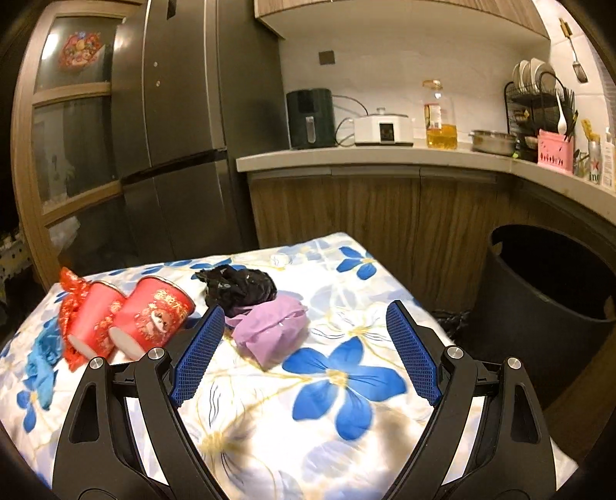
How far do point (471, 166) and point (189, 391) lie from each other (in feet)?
2.68

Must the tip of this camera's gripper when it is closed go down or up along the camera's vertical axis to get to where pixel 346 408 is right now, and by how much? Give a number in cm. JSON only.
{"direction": "down", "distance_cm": 8.4}

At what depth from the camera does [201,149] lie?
0.69m

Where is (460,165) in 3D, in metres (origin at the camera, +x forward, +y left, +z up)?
(0.586, -0.485, 0.249)

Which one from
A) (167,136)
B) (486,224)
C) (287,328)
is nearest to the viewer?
(287,328)

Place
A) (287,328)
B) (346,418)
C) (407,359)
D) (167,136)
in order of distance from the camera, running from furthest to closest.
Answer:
1. (167,136)
2. (287,328)
3. (346,418)
4. (407,359)

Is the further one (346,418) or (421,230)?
(421,230)

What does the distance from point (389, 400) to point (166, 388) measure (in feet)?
0.51

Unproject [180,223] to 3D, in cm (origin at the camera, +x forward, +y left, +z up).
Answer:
(85.6, 50.9, 8.5)

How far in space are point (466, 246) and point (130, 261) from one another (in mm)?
1666

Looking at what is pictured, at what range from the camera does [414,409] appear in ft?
0.42

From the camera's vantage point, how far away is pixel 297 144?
3.329ft

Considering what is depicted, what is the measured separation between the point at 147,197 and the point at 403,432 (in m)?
1.13

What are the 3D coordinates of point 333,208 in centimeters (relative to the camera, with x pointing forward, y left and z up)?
(79.4, -9.7, 12.5)

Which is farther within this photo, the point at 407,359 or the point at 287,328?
the point at 287,328

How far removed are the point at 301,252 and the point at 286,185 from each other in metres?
0.45

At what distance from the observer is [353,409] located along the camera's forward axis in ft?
0.45

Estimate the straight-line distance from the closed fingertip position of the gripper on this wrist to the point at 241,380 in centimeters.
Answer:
9.8

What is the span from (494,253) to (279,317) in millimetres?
218

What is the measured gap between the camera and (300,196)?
2.661 feet

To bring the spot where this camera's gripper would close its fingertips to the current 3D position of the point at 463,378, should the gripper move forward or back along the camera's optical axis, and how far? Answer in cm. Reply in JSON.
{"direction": "back", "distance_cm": 7.5}

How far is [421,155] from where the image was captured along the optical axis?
0.62 metres

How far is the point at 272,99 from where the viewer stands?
1026 millimetres

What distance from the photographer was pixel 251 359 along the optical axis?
0.18 meters

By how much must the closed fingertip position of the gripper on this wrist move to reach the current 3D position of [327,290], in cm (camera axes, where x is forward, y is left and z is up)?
(17.6, -2.8, -2.4)

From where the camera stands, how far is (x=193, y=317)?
24.3 centimetres

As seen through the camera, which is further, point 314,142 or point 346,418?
point 314,142
